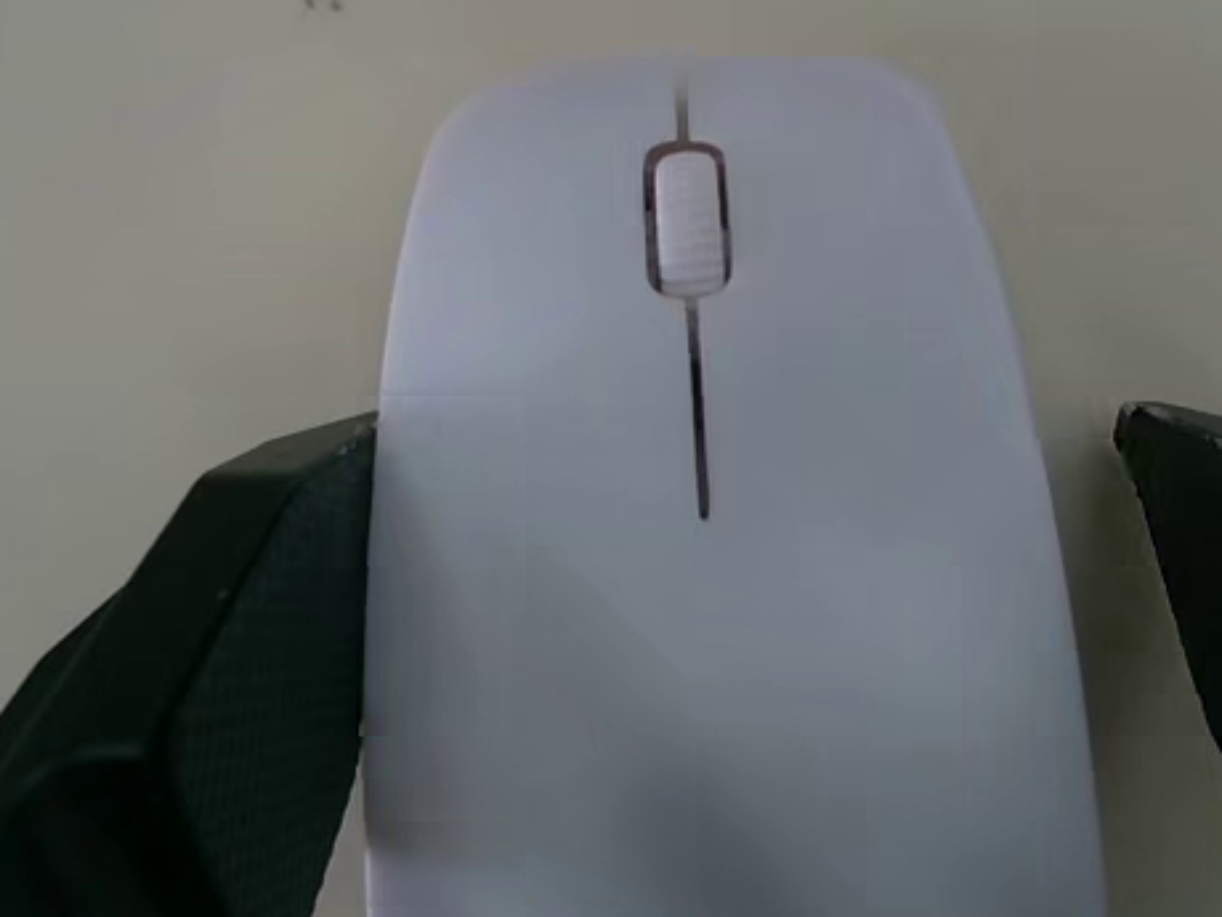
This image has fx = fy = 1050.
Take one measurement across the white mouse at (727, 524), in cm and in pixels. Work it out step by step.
Actual size ≈ 5.4 cm
Endpoints: (375, 524), (1053, 524)
Size in the image = 1053 − 375 = 678 px
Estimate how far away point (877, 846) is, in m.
0.072
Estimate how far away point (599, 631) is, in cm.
7.8
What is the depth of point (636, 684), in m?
0.076
